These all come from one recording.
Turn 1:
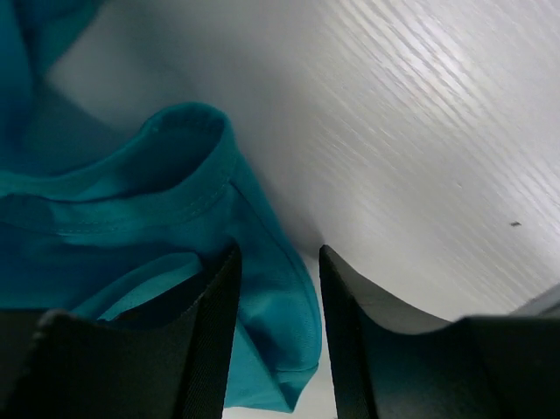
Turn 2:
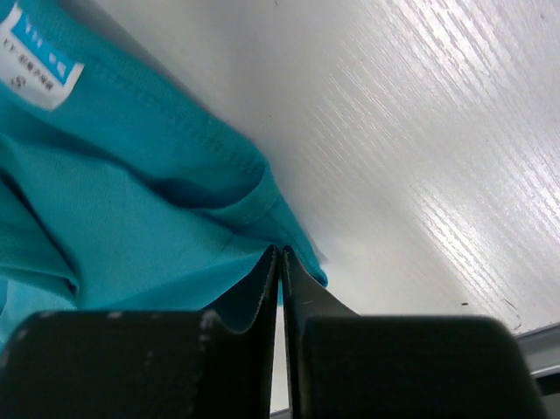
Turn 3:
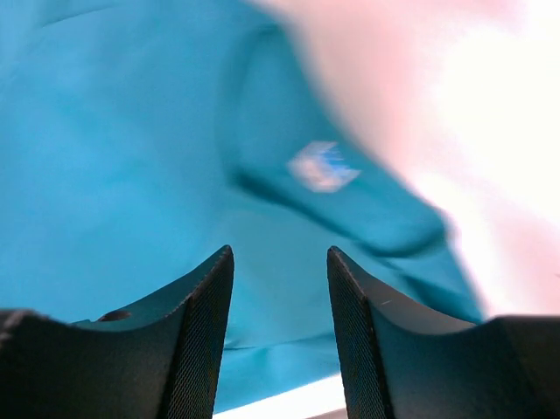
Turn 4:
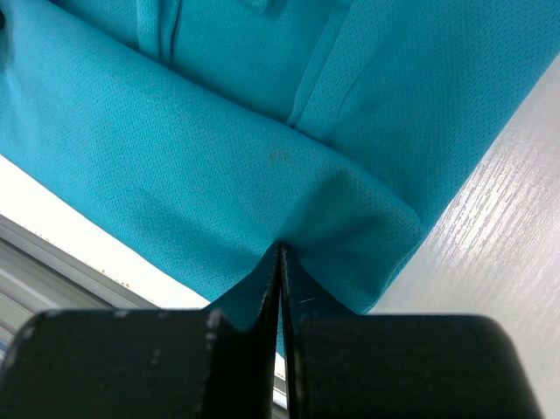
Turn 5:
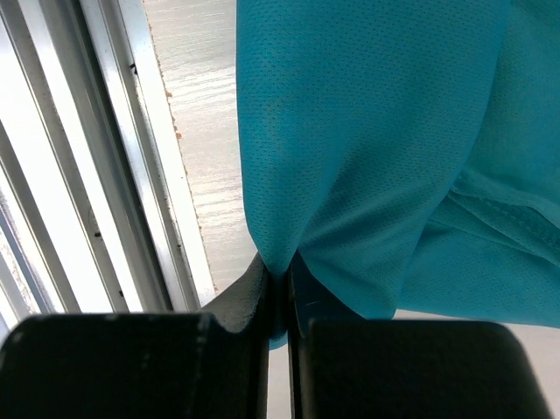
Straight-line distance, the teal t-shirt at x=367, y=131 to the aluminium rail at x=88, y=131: thirteen centimetres.
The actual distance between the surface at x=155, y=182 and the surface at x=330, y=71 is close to eleven centimetres.
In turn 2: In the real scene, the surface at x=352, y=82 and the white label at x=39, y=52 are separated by ten centimetres, point to point.
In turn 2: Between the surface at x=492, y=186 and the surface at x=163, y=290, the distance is sixteen centimetres.
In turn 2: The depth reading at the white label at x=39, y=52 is eleven centimetres.
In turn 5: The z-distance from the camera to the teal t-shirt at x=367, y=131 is thirteen centimetres.
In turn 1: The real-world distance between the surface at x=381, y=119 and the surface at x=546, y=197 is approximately eight centimetres.
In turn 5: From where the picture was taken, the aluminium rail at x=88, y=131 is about sixteen centimetres away.
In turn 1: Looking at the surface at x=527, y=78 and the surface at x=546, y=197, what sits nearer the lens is the surface at x=527, y=78.
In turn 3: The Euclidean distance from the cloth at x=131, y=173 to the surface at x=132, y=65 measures eight centimetres.
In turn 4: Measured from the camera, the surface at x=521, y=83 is eleven centimetres away.
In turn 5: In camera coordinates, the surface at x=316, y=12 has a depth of ten centimetres.
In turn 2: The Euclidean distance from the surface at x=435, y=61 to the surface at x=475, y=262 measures ten centimetres.
